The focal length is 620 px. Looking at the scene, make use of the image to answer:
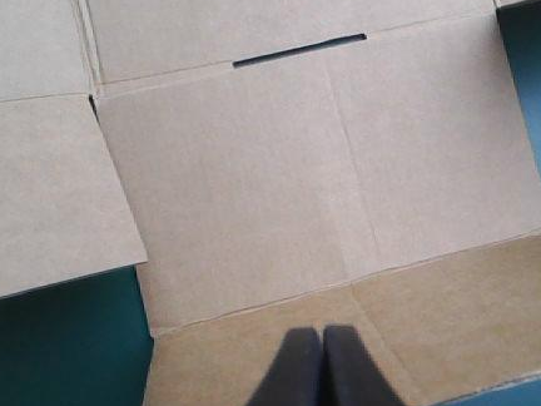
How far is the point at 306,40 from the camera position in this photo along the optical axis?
0.270 m

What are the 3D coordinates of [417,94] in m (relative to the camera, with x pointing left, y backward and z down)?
(-0.065, -0.269, -0.048)

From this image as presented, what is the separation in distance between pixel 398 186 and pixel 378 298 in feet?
0.169

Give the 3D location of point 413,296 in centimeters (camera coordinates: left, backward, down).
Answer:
(-5.6, -23.8, 3.7)

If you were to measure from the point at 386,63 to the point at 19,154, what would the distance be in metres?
0.153

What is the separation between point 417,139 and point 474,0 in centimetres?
6.9

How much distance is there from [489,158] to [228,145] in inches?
4.47

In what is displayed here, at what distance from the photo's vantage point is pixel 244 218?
0.262 metres

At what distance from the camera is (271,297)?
0.258m

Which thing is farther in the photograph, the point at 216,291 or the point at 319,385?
the point at 216,291

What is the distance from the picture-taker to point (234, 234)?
26.1 centimetres

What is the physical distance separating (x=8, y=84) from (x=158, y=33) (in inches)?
2.53

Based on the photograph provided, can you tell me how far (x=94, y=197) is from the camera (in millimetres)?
235

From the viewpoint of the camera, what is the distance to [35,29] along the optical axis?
267 mm

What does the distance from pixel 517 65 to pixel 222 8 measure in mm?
133

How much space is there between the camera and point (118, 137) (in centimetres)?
26.4

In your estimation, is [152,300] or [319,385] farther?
[152,300]

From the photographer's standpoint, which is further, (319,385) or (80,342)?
(80,342)

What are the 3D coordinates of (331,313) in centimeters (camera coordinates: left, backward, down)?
(-2.4, -24.1, 4.4)

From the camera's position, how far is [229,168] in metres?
0.264

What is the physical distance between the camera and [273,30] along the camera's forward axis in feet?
0.886
